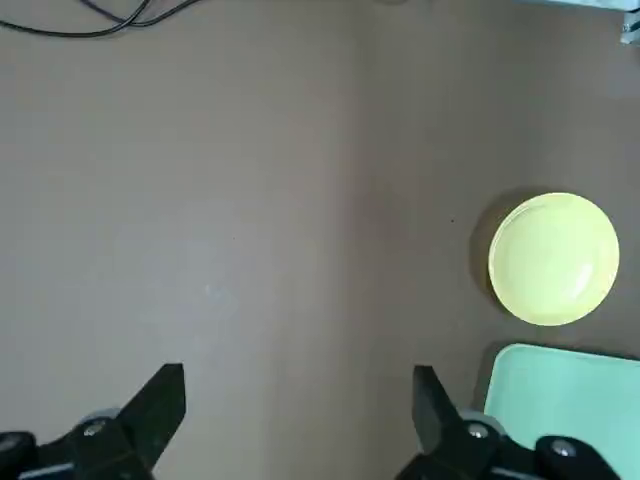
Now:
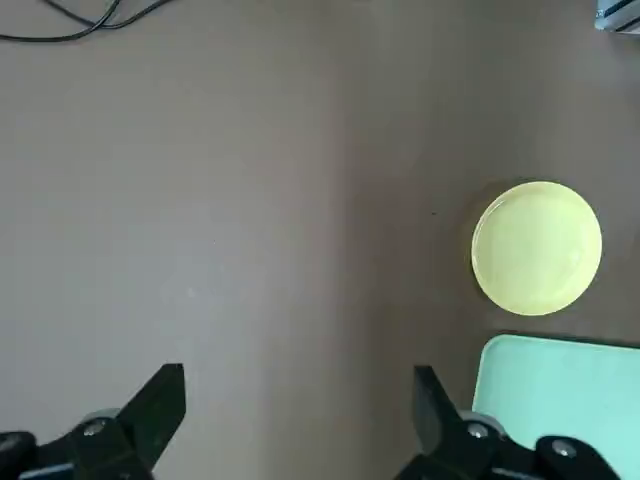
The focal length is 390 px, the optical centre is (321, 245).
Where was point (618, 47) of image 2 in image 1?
out of view
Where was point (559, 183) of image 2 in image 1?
[578, 195]
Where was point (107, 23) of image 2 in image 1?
[136, 21]
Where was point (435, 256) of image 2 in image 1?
[452, 263]
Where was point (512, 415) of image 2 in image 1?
[523, 424]
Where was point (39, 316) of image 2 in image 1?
[56, 309]
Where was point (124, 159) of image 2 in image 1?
[147, 156]
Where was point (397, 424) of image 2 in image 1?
[408, 429]
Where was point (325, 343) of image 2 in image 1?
[339, 346]
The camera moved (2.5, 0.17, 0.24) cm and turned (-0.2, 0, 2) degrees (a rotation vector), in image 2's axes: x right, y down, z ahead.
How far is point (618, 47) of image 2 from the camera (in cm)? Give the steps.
Match in image 1: out of view, so can't triangulate
Depth by eye: about 52.3 cm
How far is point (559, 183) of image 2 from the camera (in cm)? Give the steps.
Match in image 1: (578, 195)
Lens distortion: small
Without the rotation = (578, 195) rotated by (0.2, 0, -2) degrees = (576, 185)
Shift in x = 576 - 559 = 17 px
Pixels from centre = 576 - 321 = 255 px
Depth = (focal length * move right - pixels from centre * move ahead) / shift = (390 * 2.5 - 255 * 0.24) / 17 = (975 - 61.2) / 17 = 913.8 / 17 = 53.8 cm
